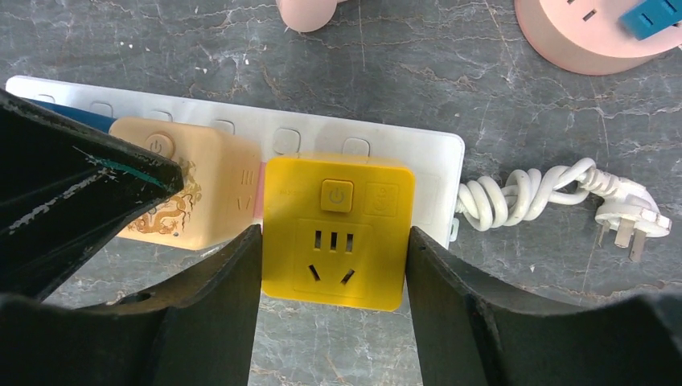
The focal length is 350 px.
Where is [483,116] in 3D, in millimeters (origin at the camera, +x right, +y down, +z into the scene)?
(93, -50, 223)

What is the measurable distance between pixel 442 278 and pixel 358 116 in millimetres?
158

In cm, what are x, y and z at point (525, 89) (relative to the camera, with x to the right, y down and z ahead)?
(11.8, -6.6, 21.9)

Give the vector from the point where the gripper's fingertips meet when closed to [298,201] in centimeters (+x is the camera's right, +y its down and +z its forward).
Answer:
(-1.4, -1.4, -1.2)

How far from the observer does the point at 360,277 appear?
0.139 meters

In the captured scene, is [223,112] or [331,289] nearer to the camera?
[331,289]

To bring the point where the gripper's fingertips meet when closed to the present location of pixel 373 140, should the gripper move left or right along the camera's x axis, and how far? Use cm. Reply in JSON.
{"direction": "right", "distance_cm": 2.1}

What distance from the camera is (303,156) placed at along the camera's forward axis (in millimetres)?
152

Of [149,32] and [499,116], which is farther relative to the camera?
[149,32]

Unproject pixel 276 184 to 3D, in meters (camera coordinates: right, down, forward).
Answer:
(-0.025, -0.004, 0.137)

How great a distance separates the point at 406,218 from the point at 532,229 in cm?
13.1

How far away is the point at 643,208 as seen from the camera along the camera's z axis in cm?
18.8

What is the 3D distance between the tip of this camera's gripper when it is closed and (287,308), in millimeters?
117

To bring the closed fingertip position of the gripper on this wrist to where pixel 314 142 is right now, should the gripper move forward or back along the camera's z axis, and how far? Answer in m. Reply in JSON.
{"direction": "forward", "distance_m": 0.056}

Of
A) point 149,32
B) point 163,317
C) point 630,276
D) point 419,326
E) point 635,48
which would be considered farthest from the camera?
point 149,32

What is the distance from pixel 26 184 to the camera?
0.313 ft

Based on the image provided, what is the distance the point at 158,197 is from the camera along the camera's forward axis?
0.139 metres

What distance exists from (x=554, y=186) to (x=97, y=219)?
0.221 meters

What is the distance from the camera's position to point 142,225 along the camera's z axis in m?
0.156

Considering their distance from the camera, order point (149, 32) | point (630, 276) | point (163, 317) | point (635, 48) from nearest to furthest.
1. point (163, 317)
2. point (635, 48)
3. point (630, 276)
4. point (149, 32)

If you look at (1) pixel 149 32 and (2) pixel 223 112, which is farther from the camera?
(1) pixel 149 32

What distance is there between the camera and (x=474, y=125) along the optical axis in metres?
0.224

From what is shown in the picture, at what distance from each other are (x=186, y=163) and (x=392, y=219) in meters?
0.093

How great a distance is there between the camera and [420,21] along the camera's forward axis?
0.226 m

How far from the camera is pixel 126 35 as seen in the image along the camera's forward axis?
252mm

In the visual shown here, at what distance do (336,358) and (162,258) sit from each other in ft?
0.471

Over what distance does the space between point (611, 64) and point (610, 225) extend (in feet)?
0.309
